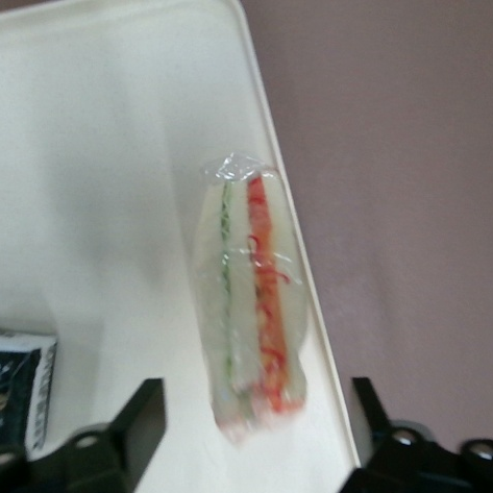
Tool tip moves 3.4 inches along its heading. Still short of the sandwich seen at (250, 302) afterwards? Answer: no
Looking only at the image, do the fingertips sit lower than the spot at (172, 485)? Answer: no
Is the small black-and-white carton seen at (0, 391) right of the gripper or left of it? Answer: left
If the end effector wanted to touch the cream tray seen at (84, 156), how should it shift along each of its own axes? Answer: 5 inches left, 4 inches up, 4 inches forward
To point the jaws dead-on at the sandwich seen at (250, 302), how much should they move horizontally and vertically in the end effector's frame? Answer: 0 inches left, 1 inch up
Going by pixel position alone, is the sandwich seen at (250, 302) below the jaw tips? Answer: no
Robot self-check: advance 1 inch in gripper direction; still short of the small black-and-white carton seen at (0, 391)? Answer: yes
